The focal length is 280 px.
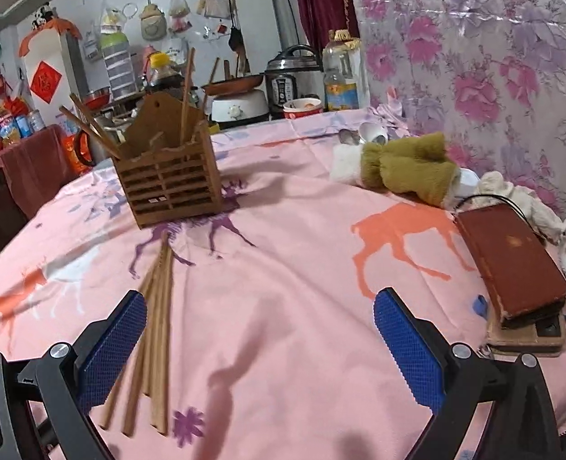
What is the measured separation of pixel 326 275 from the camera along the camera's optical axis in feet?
0.886

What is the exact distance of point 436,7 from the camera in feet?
1.069

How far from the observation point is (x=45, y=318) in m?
0.246

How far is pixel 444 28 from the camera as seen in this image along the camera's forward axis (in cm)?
33.8

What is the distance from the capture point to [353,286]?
0.252m

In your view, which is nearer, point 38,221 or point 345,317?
point 345,317

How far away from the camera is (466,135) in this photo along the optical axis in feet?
1.378

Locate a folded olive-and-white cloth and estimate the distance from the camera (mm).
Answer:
(405, 163), 330 mm

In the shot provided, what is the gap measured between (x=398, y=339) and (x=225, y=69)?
2657mm

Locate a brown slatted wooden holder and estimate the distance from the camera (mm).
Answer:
(170, 177), 375 mm

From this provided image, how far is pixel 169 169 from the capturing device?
0.366 m

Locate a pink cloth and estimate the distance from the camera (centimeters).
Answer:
[306, 285], 25.9 centimeters

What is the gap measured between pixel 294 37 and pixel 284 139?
76.49 inches

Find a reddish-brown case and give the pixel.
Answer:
(514, 267)

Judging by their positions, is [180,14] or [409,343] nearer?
[409,343]

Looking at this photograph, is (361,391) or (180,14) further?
(180,14)

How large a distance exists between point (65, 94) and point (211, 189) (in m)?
2.538

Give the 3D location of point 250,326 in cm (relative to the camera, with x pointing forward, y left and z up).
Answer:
(23.0, 2.7, -8.4)

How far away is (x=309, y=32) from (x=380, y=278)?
114.1 centimetres

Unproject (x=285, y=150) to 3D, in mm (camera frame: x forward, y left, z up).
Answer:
(588, -6, 172)

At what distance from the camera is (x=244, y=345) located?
0.702 ft
